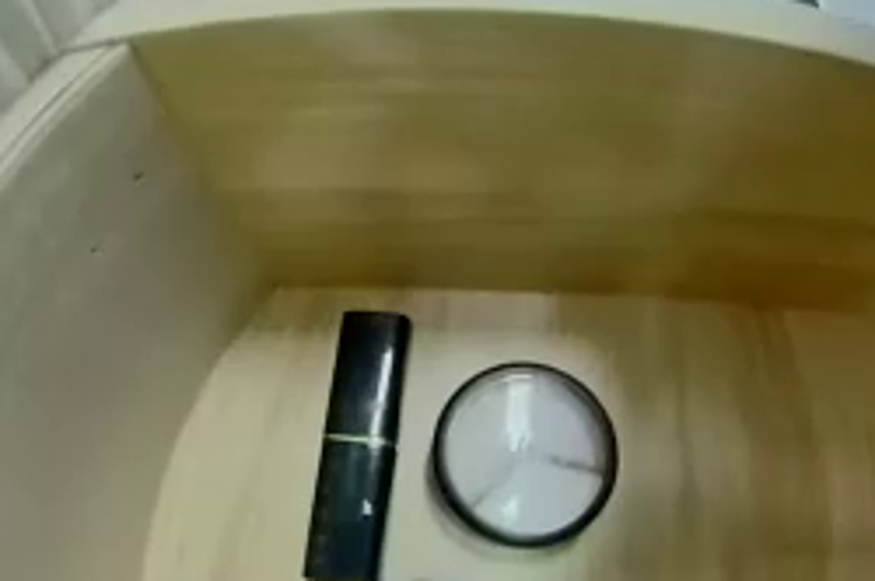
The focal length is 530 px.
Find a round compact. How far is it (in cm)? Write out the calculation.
Position in the image: (526, 453)
Endpoints: (432, 455), (614, 455)
Apparent size = 614 - 432 = 182 px
Physical size ≈ 5.1 cm
Depth = focal length × physical size / apparent size = 530 × 5.1 / 182 = 14.9 cm
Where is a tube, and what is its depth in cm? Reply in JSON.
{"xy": [358, 442], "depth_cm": 14.6}
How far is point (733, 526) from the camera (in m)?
0.140
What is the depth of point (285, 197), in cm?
12.8
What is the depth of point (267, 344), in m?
0.170
